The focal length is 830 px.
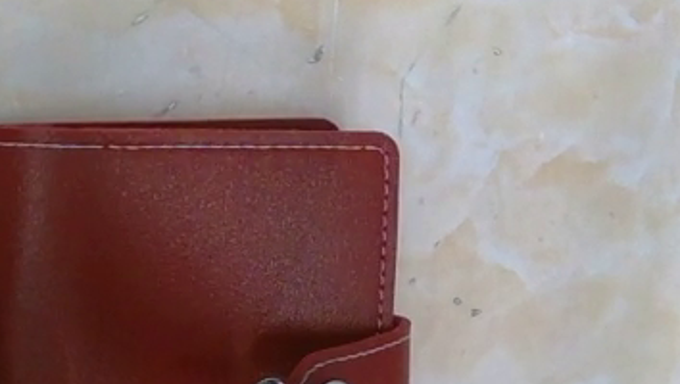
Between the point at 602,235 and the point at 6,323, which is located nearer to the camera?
the point at 6,323

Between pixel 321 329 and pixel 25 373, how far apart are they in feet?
0.18

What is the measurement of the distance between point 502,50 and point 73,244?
103 mm

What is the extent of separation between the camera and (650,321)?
21.2 cm

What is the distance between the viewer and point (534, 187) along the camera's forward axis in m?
0.20

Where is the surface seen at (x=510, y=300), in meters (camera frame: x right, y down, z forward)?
(0.040, 0.026, 0.198)

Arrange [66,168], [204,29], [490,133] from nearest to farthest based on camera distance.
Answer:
[66,168] → [204,29] → [490,133]

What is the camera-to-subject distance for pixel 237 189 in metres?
0.15

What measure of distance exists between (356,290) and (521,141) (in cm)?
5.9

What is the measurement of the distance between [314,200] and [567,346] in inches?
3.35

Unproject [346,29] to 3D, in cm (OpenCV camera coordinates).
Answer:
(0.1, -3.3, 17.9)

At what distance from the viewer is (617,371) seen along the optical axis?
0.690 ft

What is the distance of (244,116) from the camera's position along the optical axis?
173 mm

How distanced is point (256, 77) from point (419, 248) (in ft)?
0.17

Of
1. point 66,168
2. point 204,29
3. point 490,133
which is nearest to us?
point 66,168

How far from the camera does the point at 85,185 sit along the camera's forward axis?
0.15 metres

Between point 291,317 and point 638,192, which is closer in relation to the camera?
point 291,317

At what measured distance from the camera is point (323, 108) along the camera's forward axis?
0.18m

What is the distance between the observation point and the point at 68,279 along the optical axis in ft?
0.48

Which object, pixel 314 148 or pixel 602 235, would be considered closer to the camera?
pixel 314 148

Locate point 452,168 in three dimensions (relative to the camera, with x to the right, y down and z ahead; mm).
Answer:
(25, -5, 190)

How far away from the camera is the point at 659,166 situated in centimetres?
21.0

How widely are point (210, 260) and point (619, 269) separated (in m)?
0.11
